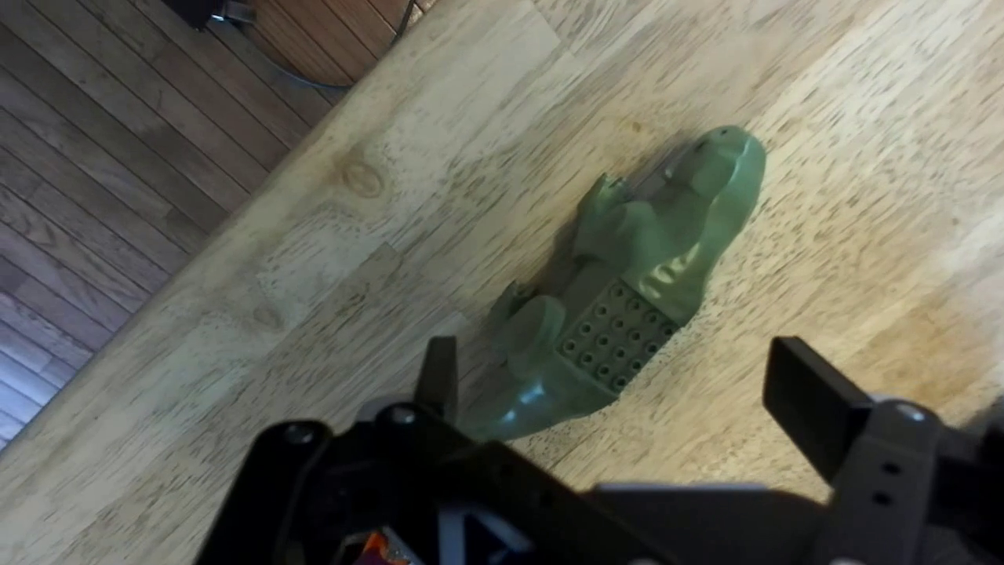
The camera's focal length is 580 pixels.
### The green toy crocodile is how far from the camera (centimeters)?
18.3 centimeters

